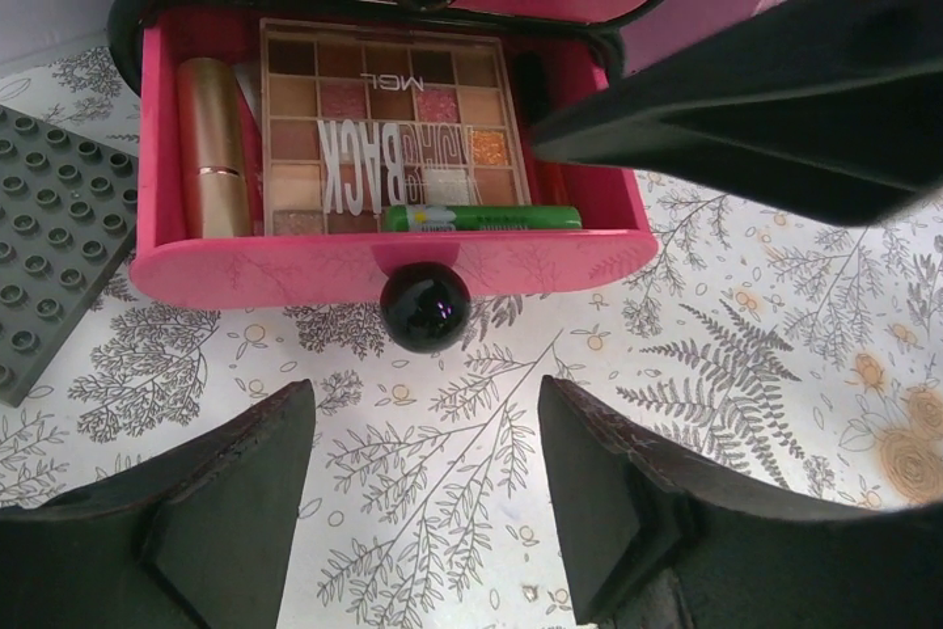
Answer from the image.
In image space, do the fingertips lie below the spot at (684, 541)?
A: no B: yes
A

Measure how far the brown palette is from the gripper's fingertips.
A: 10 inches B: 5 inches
B

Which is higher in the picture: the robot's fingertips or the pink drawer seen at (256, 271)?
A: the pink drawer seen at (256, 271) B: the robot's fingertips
A

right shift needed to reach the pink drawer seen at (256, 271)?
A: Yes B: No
B

